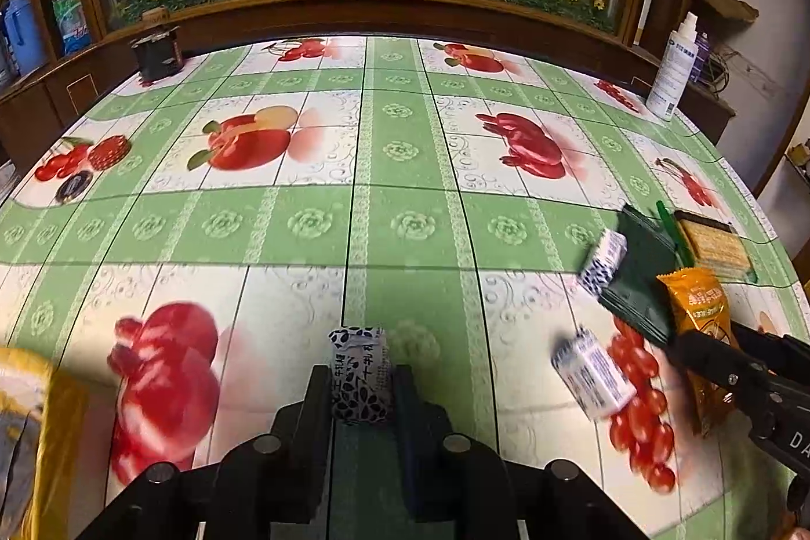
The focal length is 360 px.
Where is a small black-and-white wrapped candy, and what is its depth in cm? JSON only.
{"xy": [358, 360], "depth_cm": 12.0}
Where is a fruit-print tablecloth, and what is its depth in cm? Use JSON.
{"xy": [411, 227], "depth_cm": 17.9}
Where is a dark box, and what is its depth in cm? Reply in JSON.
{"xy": [157, 54], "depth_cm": 30.8}
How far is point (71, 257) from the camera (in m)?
0.169
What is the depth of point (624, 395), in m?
0.103
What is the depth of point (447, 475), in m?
0.071
